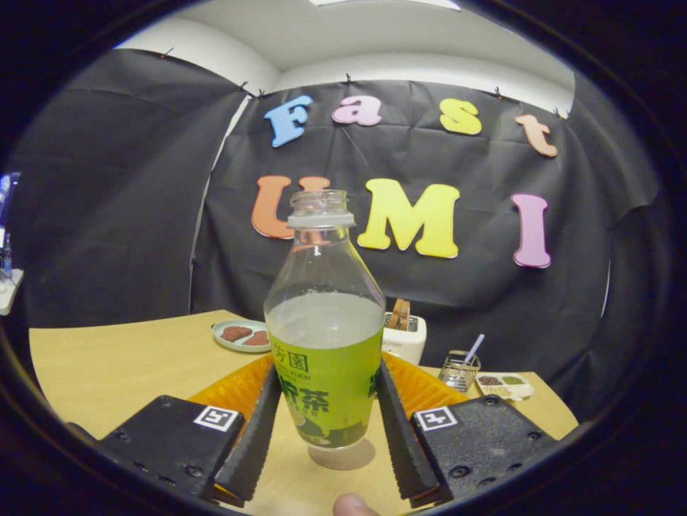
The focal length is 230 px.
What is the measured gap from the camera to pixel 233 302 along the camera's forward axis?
2.817 feet

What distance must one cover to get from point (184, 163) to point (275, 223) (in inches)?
24.25

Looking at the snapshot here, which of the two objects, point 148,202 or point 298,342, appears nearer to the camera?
point 298,342

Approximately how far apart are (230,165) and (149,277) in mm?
705

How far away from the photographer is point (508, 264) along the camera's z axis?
1.965ft

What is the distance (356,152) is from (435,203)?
0.383m

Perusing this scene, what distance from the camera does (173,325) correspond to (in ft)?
1.812

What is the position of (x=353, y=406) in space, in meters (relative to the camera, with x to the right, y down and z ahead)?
(0.007, 0.100, 0.108)

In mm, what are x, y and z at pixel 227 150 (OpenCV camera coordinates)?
(-585, -644, 952)

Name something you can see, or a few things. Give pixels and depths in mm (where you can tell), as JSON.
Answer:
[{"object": "wire basket", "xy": [459, 369]}, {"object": "small plate", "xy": [240, 335], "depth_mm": 570}, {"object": "wooden table", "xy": [117, 365]}, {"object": "bottle", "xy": [325, 337], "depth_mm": 96}, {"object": "white holder", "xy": [405, 337], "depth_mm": 406}, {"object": "divided dish", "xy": [505, 385]}]

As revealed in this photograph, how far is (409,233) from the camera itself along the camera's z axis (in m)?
0.722

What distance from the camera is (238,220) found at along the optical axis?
0.882 meters

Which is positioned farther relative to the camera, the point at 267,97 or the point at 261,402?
the point at 267,97

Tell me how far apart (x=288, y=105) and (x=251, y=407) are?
1369 mm

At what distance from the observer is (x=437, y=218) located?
27.71 inches

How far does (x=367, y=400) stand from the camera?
11.6cm

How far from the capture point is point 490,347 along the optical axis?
585 millimetres

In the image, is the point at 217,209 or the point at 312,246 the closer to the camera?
the point at 312,246
